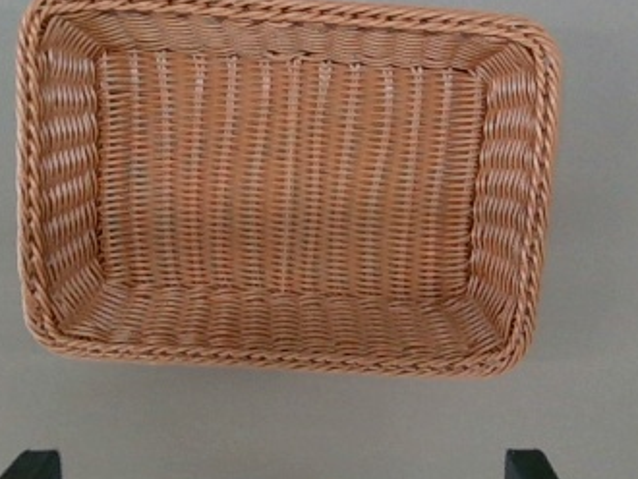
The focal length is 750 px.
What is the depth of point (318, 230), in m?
0.548
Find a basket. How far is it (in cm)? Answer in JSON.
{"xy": [290, 184], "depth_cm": 54.1}
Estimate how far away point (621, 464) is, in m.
0.585
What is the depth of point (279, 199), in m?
0.543
